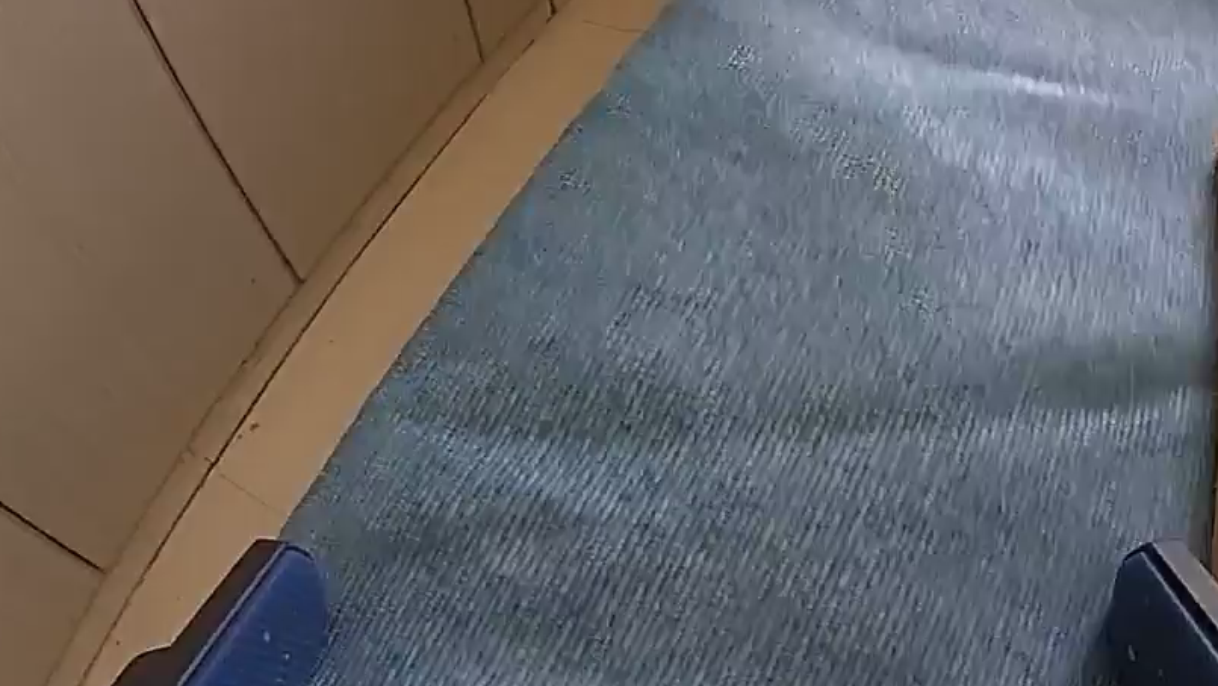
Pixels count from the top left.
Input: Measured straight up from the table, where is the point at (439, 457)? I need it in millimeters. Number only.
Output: 0
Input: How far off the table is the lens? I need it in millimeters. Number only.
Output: 113
